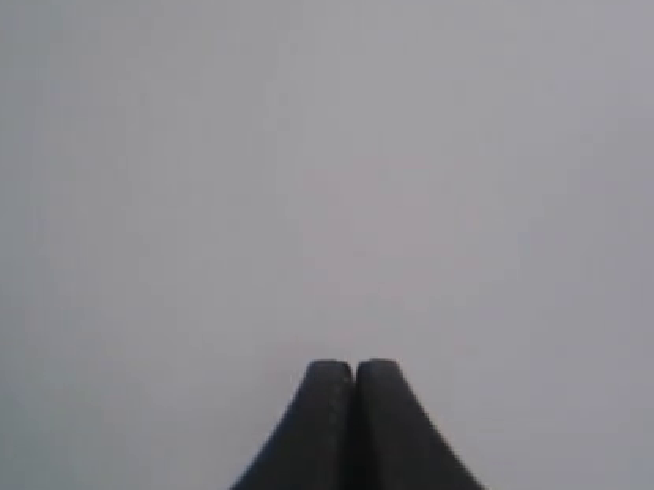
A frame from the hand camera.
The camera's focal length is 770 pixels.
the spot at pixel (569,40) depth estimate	36 cm
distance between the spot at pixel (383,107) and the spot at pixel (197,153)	9 cm
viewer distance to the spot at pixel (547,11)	37 cm
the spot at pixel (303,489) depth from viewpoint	8 cm
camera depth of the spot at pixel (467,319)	36 cm
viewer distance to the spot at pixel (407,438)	9 cm
